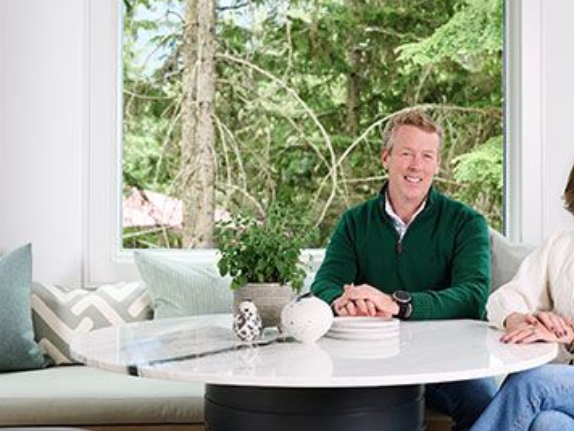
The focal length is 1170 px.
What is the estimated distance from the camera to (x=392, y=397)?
108 inches

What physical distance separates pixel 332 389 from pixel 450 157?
2.28 m

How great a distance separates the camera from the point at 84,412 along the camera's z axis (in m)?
3.69

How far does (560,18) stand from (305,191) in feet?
4.00

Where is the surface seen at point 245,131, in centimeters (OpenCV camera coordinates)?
(-17, -34, 473)

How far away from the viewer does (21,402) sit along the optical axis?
367cm

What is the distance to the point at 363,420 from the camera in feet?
8.81

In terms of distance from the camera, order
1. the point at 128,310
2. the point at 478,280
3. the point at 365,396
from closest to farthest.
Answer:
1. the point at 365,396
2. the point at 478,280
3. the point at 128,310

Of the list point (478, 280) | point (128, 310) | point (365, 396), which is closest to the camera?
point (365, 396)

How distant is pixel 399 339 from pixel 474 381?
60cm

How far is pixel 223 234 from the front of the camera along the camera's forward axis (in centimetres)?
316

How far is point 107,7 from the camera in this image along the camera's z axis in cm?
448

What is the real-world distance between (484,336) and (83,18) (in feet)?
7.06

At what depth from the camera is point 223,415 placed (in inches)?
108

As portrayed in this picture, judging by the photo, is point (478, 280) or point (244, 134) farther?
point (244, 134)

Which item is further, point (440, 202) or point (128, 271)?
point (128, 271)

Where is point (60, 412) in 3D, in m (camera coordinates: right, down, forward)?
(-0.71, 0.61, 3.68)

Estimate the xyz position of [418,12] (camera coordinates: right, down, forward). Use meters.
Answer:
(0.53, -0.82, 4.73)

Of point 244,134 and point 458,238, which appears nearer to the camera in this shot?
point 458,238

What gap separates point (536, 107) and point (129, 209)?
5.42 ft

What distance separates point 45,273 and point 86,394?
2.66 ft

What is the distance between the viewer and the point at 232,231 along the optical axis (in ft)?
10.4

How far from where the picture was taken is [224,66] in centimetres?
472
